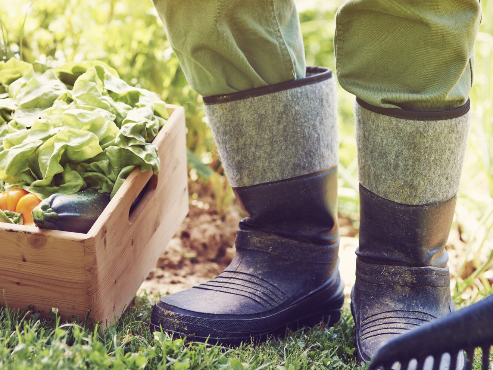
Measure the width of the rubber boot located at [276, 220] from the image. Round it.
14 centimeters
